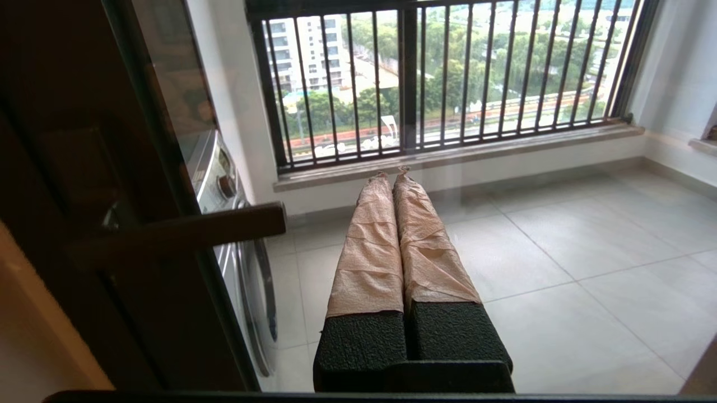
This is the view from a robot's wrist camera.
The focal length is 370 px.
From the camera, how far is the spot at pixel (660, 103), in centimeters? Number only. 234.8
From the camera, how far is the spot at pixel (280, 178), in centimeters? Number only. 198.6
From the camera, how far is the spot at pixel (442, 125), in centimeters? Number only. 219.5
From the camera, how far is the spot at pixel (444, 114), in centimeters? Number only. 216.3
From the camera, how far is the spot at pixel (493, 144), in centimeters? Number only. 227.9
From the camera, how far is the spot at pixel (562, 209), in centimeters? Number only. 212.3
